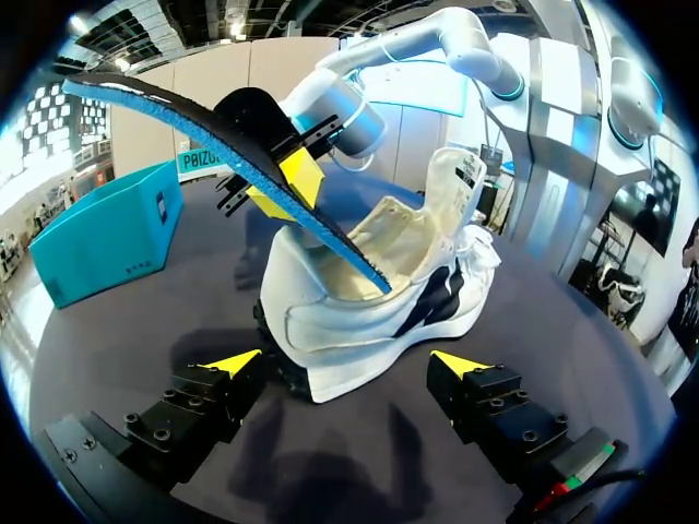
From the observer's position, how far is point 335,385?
0.157 meters

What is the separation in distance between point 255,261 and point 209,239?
131mm

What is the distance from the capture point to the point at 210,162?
1.301 meters

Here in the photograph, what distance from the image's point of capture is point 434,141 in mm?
2433

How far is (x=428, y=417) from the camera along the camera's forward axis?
0.147 meters

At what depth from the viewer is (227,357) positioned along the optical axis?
182mm

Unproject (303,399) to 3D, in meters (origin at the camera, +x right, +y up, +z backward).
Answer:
(-0.035, -0.103, -0.159)

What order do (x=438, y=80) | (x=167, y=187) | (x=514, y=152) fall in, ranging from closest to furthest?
(x=167, y=187), (x=514, y=152), (x=438, y=80)

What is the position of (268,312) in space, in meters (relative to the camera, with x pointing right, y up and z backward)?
(-0.047, -0.026, -0.128)

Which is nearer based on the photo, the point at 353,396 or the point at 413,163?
the point at 353,396

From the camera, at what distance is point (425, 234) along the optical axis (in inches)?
8.24

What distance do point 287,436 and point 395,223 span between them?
19.5cm

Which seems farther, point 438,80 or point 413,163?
point 413,163

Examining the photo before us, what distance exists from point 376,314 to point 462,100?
6.672 feet

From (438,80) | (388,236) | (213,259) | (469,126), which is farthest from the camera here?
(469,126)

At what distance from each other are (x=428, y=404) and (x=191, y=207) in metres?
0.640

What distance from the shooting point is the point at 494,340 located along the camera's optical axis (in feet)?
0.691

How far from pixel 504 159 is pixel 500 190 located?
39.1cm

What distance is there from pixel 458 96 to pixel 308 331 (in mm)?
2061

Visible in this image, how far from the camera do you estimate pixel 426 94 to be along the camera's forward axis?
1421mm

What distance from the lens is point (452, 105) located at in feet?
4.574

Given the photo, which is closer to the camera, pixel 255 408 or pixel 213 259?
pixel 255 408

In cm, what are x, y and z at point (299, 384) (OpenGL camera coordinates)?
(-3.5, -8.6, -15.2)
